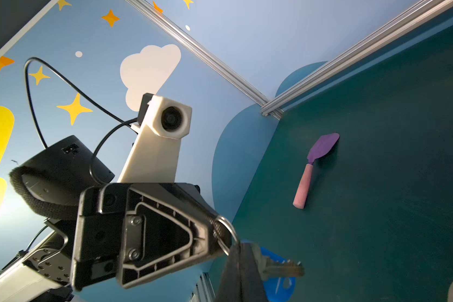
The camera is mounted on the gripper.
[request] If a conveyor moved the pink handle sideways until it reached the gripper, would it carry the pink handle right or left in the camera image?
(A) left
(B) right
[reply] (A)
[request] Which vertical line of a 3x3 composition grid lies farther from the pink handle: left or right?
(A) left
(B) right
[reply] (A)
